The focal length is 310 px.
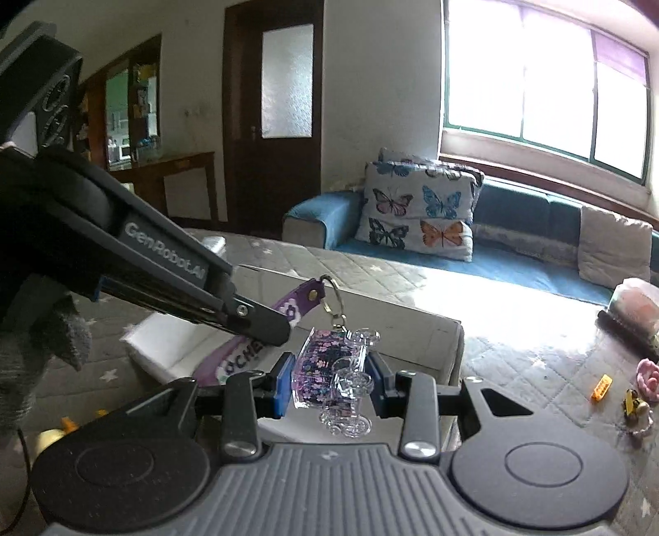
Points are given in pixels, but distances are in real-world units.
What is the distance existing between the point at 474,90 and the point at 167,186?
9.078ft

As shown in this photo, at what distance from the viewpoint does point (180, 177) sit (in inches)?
91.23

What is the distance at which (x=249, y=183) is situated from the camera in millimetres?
2412

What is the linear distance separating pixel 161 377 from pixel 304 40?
98.53 inches

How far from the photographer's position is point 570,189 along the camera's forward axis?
1497 millimetres

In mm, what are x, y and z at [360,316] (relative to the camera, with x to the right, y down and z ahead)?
(34, 32, 320)

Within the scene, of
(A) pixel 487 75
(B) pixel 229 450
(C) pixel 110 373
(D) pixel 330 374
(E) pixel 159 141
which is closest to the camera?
(B) pixel 229 450

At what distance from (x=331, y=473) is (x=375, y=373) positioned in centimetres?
6.3

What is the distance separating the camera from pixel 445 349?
287 mm

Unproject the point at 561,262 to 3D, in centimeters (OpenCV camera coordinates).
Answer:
(135.9, -13.5, 139.5)

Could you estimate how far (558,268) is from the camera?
1.356m

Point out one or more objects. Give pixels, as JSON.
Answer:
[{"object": "clear carriage pendant", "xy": [348, 412]}, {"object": "strap", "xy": [288, 307]}, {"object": "yellow toy", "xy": [50, 437]}]

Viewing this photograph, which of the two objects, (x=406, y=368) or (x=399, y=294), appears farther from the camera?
(x=399, y=294)

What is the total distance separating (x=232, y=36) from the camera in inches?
66.49

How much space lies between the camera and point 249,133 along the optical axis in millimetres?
2252

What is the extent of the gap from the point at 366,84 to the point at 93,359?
195.0cm

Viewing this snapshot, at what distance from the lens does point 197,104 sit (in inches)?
80.31
